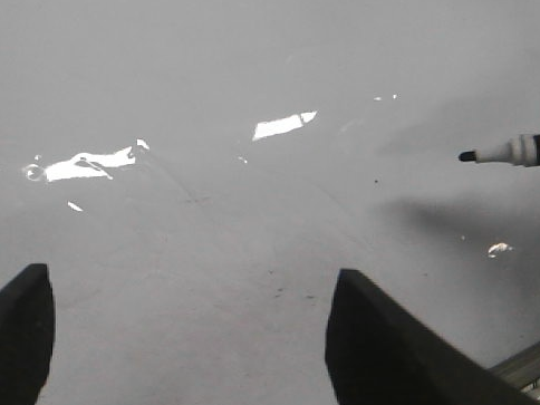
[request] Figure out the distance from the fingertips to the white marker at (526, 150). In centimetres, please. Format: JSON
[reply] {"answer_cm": 18.6}
